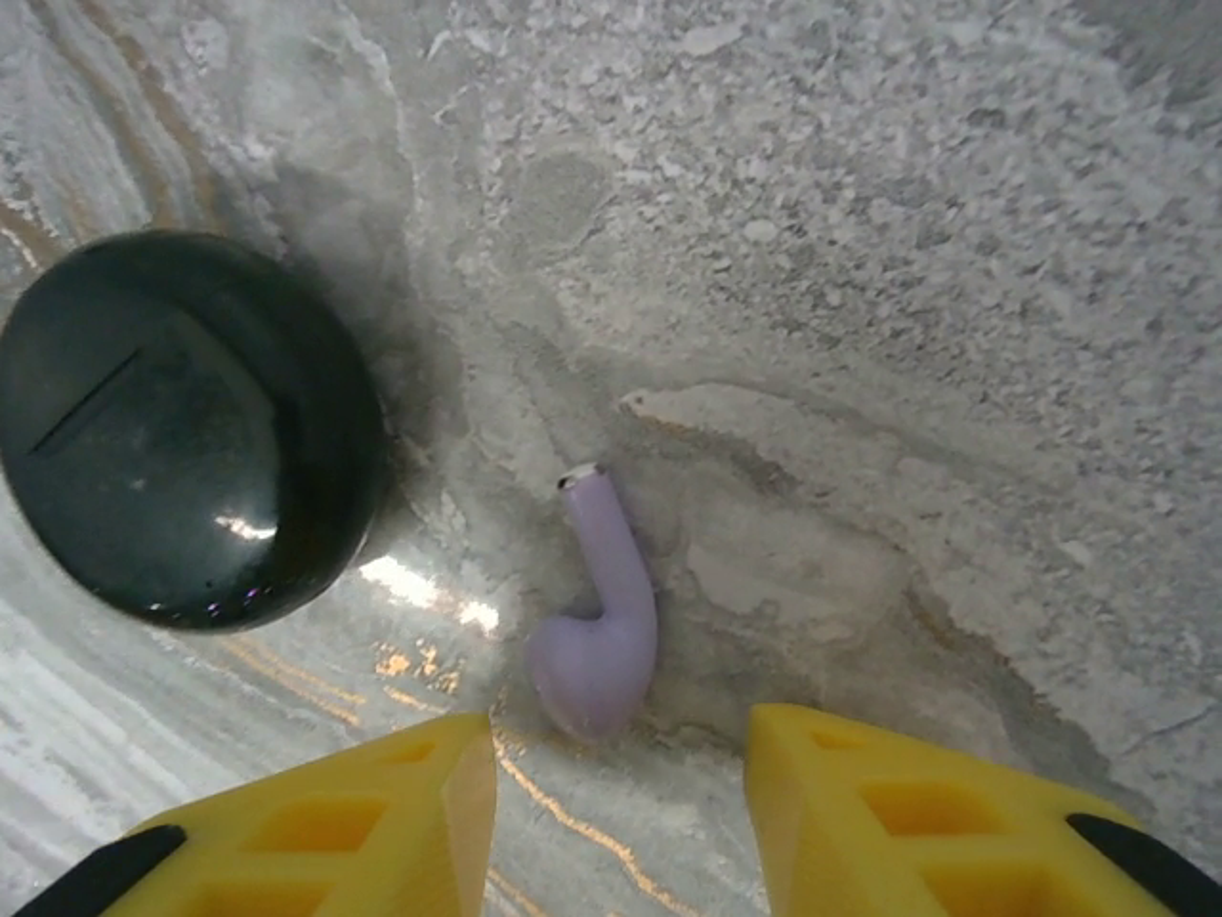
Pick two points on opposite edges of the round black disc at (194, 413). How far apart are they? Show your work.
Actual span ≈ 4.7 cm
Edge pixels: (194, 234), (194, 629)
Apparent span = 629 − 234 = 395 px
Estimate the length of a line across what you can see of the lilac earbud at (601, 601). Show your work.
Actual span ≈ 3.1 cm
Edge pixels: (575, 736), (621, 504)
Apparent span = √((621 − 575)² + (736 − 504)²) = 237 px
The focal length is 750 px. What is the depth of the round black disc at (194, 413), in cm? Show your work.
Depth = focal length × actual span ÷ apparent span = 750 × 4.7 ÷ 395 = 8.9 cm
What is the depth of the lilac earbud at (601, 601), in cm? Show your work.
Depth = focal length × actual span ÷ apparent span = 750 × 3.1 ÷ 237 = 9.8 cm
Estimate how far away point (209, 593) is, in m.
0.087
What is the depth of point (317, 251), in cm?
9.5
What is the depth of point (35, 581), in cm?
12.0
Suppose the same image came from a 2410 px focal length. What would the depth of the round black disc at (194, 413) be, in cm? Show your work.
Depth = focal length × actual span ÷ apparent span = 2410 × 4.7 ÷ 395 = 28.7 cm
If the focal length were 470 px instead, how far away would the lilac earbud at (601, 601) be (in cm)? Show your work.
Depth = focal length × actual span ÷ apparent span = 470 × 3.1 ÷ 237 = 6.1 cm
